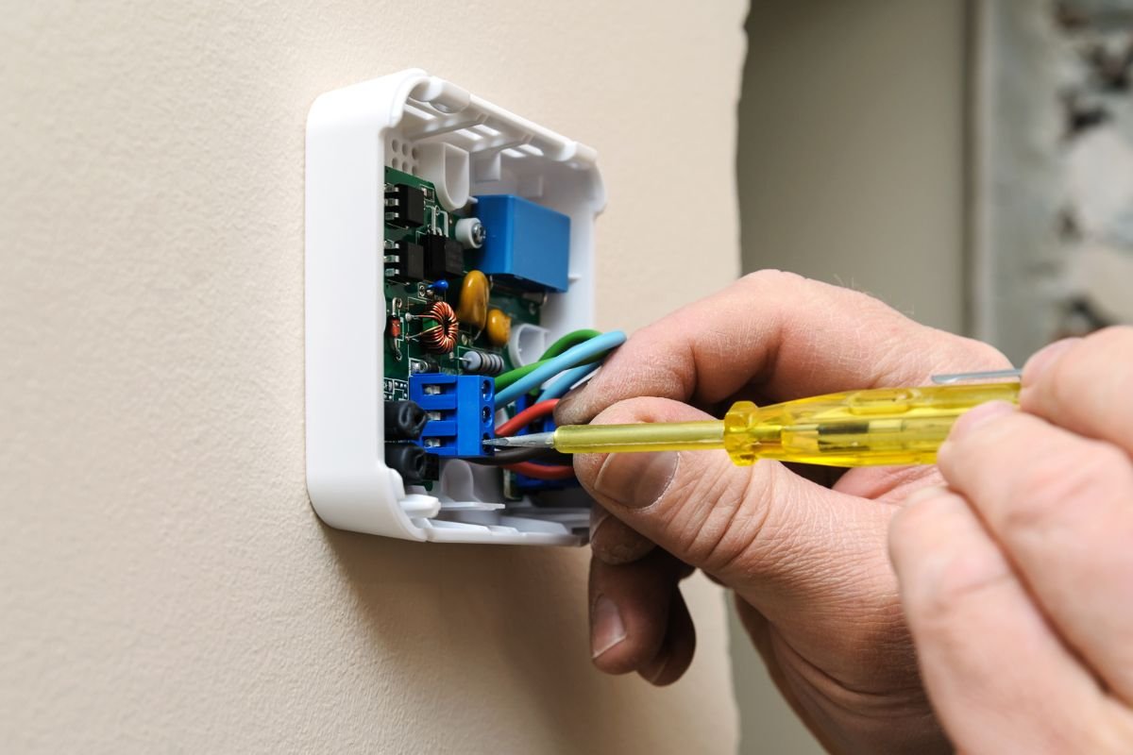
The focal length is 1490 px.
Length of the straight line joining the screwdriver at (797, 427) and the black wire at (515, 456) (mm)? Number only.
66
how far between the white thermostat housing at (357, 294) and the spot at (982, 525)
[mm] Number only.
120
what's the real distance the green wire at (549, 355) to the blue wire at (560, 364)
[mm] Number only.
15
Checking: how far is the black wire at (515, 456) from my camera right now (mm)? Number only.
296
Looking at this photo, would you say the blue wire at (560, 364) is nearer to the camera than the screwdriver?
No.
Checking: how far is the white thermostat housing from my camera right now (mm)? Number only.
279
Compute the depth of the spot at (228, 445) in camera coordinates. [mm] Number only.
269
